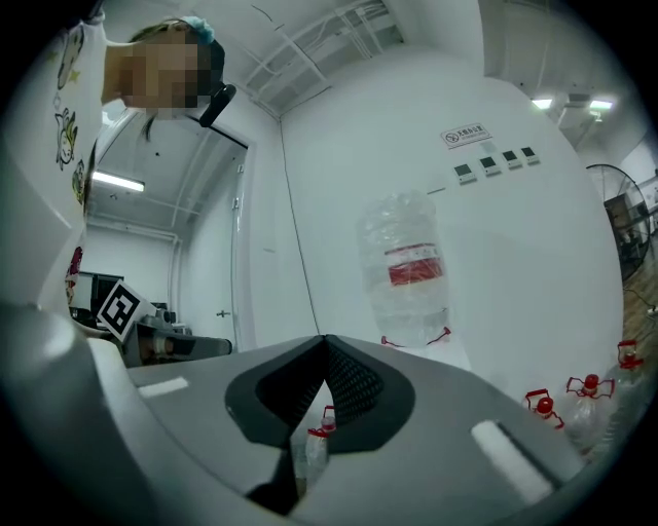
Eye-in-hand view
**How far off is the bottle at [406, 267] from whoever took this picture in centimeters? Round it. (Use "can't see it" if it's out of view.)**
38

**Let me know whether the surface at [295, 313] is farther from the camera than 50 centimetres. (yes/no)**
Yes

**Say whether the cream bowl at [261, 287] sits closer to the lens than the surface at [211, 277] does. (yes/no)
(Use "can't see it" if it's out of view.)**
can't see it

